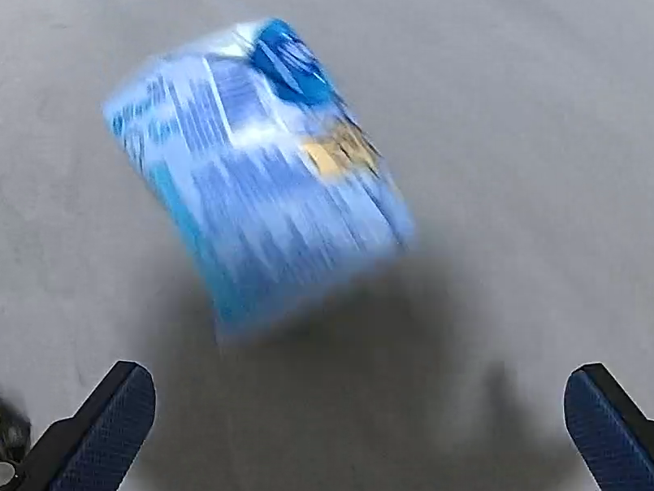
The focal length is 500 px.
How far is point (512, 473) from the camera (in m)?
0.15
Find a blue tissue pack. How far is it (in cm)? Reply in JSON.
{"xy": [265, 176], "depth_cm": 13.5}
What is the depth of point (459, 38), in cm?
16.0
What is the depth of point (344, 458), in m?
0.16
